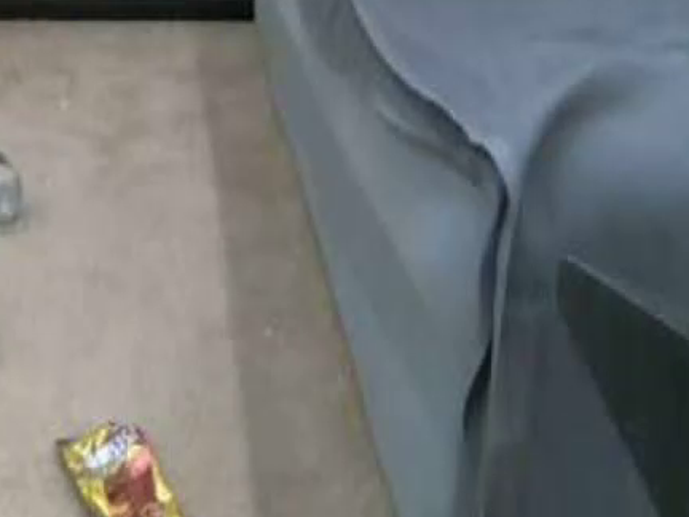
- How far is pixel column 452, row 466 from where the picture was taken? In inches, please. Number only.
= 21.8
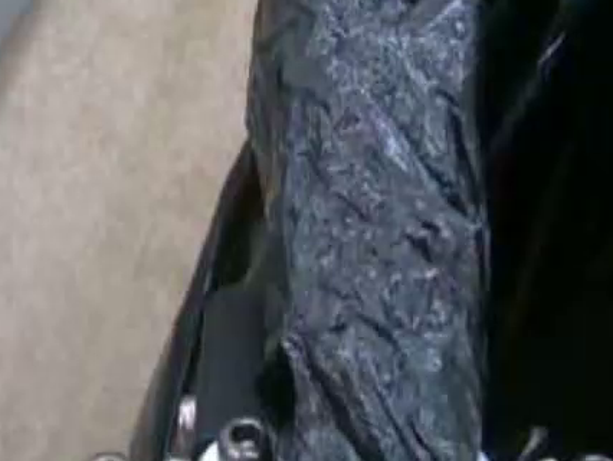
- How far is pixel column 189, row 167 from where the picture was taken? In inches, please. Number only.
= 21.8
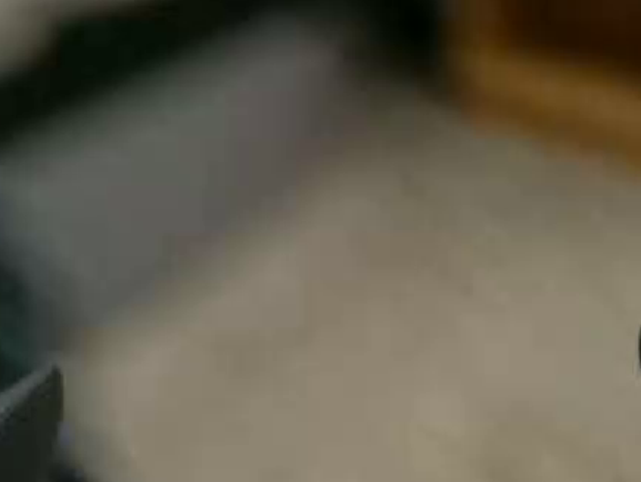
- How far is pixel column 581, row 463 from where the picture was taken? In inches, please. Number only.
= 26.1
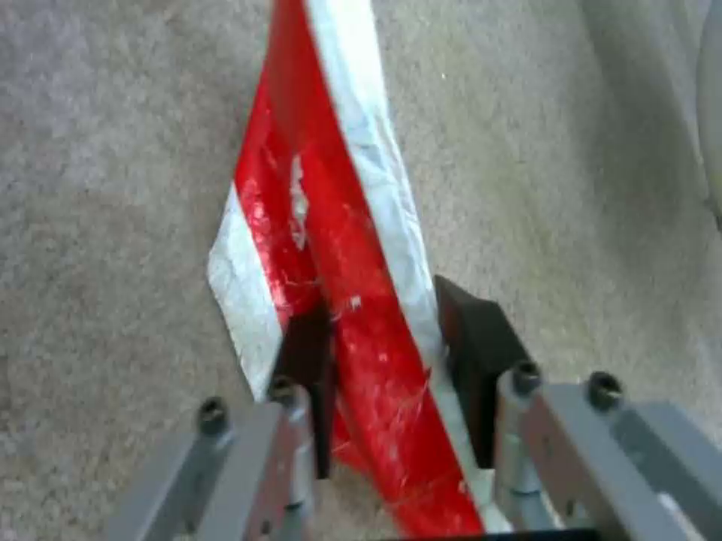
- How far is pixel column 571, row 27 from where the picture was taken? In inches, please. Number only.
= 10.9
